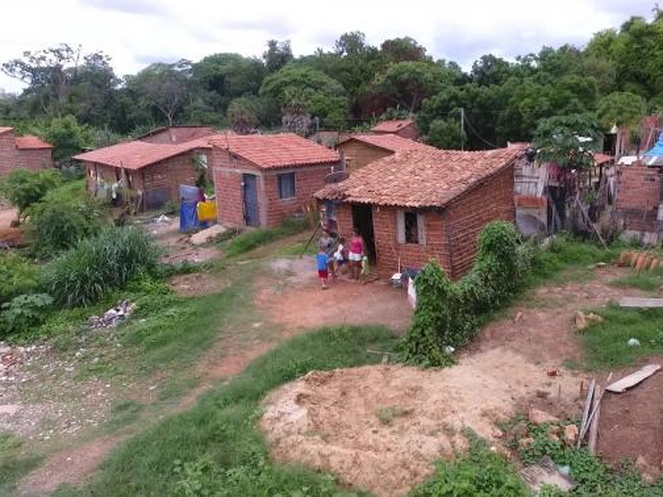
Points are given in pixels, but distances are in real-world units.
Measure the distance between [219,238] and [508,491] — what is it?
15559 mm

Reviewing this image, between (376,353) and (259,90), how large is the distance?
4374cm

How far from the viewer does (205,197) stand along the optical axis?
78.4ft

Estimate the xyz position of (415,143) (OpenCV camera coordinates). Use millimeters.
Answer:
(3551, -4454, 26090)

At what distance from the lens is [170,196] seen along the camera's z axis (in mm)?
26213

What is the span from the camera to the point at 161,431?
27.4 feet

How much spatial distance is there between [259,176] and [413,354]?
11.3 m

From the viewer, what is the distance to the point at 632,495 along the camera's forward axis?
662 cm

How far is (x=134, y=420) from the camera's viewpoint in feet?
30.5

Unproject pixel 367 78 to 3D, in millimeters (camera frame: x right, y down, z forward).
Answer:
(2867, -13551, 48659)

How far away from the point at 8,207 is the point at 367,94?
25.4 metres

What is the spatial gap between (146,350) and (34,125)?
134 ft

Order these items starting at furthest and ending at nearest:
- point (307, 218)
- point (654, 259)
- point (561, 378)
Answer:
1. point (307, 218)
2. point (654, 259)
3. point (561, 378)

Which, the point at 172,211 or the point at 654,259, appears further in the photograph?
the point at 172,211

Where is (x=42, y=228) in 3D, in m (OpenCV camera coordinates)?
(-9.27, -0.66, 19.43)

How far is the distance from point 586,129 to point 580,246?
388 cm

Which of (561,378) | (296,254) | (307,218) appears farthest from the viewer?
(307,218)

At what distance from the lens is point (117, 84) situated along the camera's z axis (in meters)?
57.0

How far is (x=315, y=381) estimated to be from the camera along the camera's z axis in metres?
9.50

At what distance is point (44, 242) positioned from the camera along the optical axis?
19572 mm

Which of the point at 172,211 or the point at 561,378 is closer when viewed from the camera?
the point at 561,378

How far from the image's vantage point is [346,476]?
22.7ft
